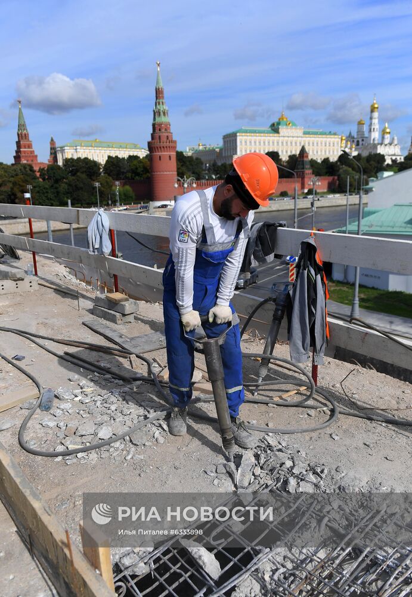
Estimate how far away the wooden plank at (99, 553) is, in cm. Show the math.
Opposite edges: (81, 522), (113, 592)
Actual span ~ 31.1 cm
Apparent span = sqrt((113 - 81)**2 + (592 - 522)**2) = 77 px
Focal length ~ 470 px
Depth = focal length * actual span / apparent span = 470 * 31.1 / 77 = 189.8 cm
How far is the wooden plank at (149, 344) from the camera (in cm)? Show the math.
Opposite edges: (132, 346), (165, 338)
Actual span ~ 36.0 cm
Apparent span = sqrt((165 - 132)**2 + (346 - 338)**2) = 34 px
Depth = focal length * actual span / apparent span = 470 * 36.0 / 34 = 497.6 cm
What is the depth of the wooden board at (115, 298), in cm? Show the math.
Opposite edges: (106, 299), (128, 297)
Actual span ~ 27.4 cm
Apparent span = sqrt((128 - 106)**2 + (299 - 297)**2) = 22 px
Depth = focal length * actual span / apparent span = 470 * 27.4 / 22 = 585.4 cm
